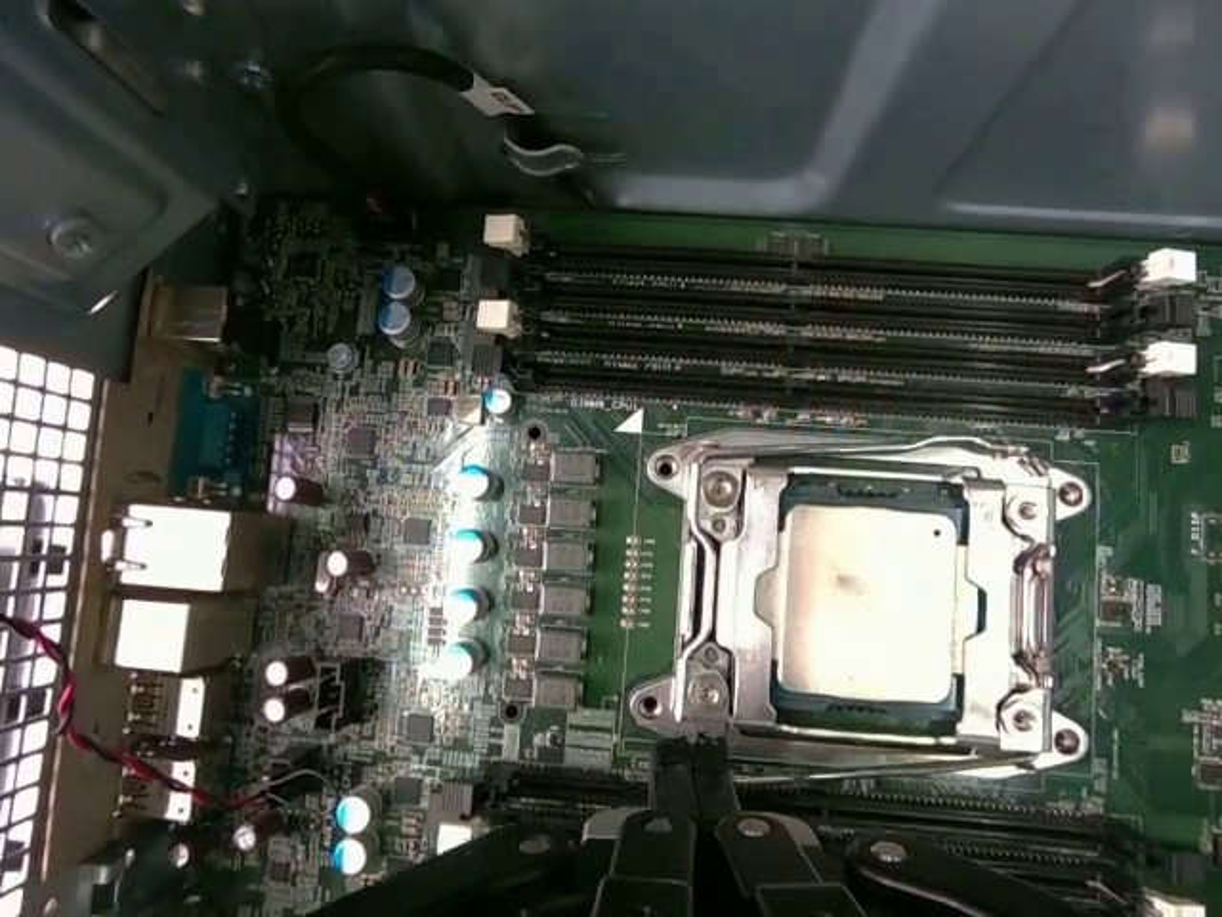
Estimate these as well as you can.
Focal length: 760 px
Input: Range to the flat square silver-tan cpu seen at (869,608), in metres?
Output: Maybe 0.17m.
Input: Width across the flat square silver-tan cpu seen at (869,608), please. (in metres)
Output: The flat square silver-tan cpu seen at (869,608): about 0.04m.
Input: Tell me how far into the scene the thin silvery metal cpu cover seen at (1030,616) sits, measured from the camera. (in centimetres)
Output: The thin silvery metal cpu cover seen at (1030,616) sits about 17cm away.
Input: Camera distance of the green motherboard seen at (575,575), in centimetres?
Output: Looks like 18cm.
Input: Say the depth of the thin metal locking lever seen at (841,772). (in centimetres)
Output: Around 17cm.
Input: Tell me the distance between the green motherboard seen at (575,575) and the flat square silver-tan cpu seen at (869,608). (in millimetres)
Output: It's about 67mm.
